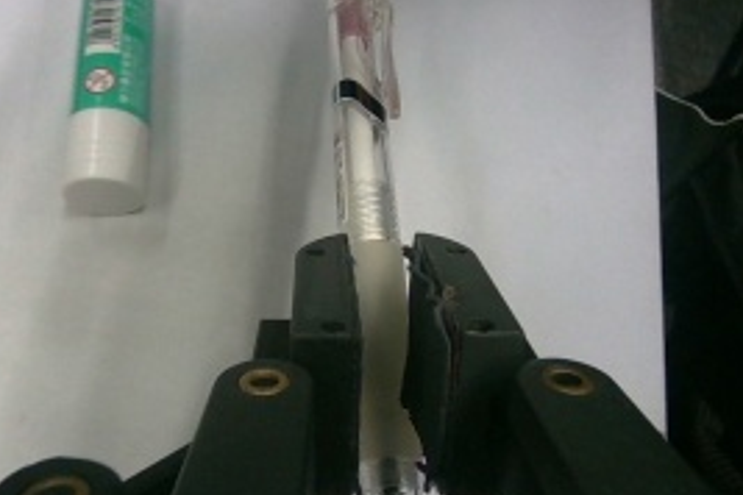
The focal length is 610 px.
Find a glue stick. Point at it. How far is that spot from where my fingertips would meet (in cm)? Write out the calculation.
Where the fingertips would meet: at (374, 307), depth ≈ 11.4 cm
Glue stick: at (107, 157), depth ≈ 18.4 cm
Ahead = object depth - fingertip depth = 18.4 - 11.4 = 7.0 cm
Right of the fingertips ≈ -7.6 cm
Down from the fingertips ≈ -4.1 cm
Distance = √(ahead² + right² + down²) = √(7.0² + (-7.6)² + (-4.1)²) = 11.1 cm
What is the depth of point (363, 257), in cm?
9.7
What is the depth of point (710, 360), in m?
0.21
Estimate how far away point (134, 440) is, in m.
0.18
